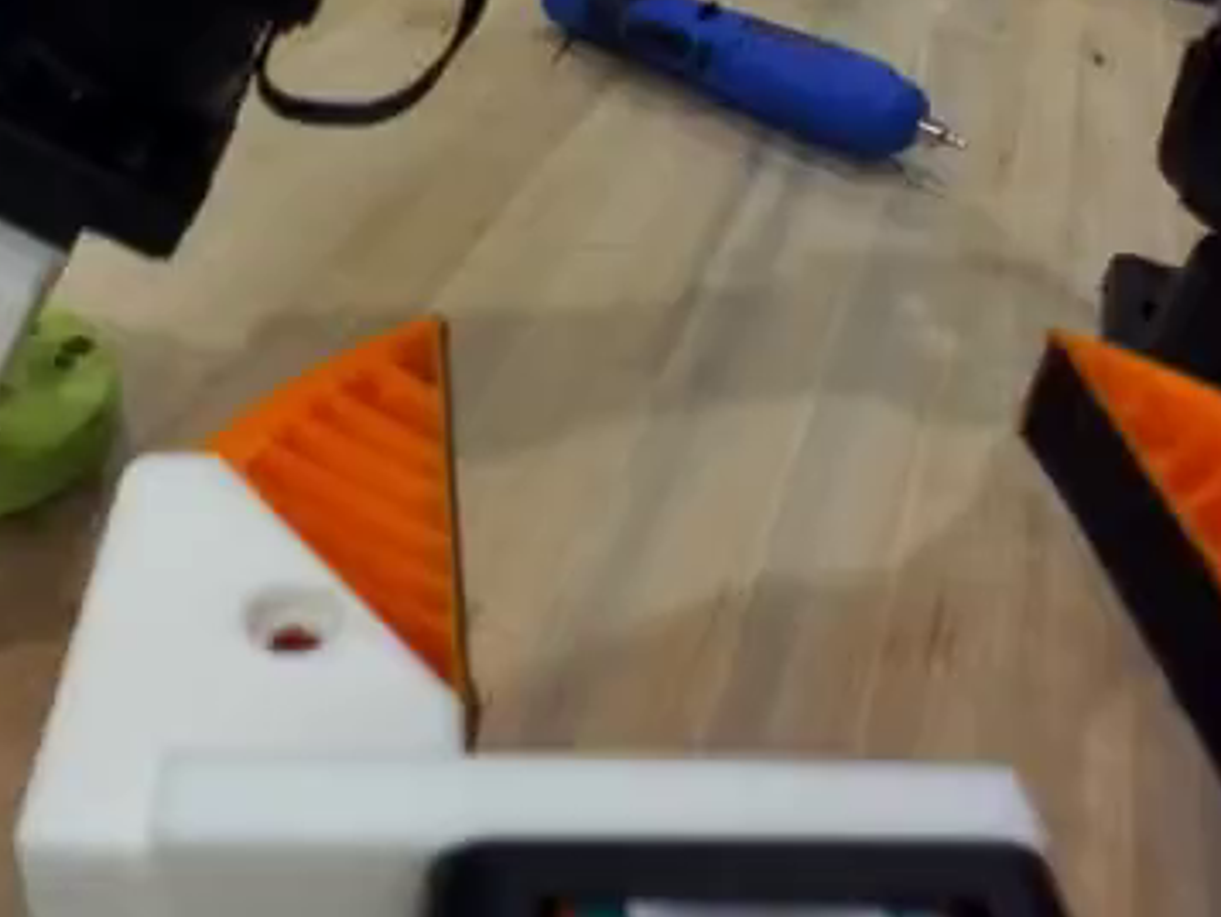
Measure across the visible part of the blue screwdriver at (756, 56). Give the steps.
Real span ≈ 4.6 cm
Edges: (737, 112), (769, 22)
Apparent span = √((769 - 737)² + (112 - 22)²) = 96 px
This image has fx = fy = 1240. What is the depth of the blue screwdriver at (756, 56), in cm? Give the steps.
Distance = focal length × real span / apparent span = 1240 × 4.6 / 96 = 59.4 cm
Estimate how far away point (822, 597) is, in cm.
38.0
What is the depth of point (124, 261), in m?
0.468
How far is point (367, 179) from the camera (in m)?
0.534
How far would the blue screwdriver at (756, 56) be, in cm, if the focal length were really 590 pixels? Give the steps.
Distance = focal length × real span / apparent span = 590 × 4.6 / 96 = 28.3 cm
